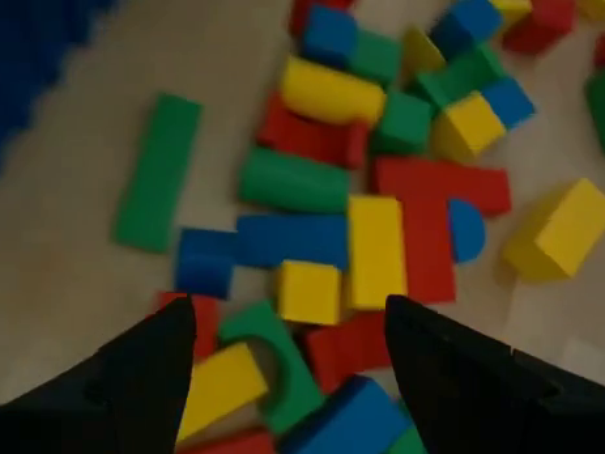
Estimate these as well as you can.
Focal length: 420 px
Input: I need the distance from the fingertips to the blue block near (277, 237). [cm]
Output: 13.9cm
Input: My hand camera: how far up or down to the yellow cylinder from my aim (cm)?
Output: 5.0cm up
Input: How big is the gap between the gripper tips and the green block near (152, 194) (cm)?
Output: 15.2cm
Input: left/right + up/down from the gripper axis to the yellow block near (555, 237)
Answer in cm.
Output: 17.3cm to the right, 3.0cm down
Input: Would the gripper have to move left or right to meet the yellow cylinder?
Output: right
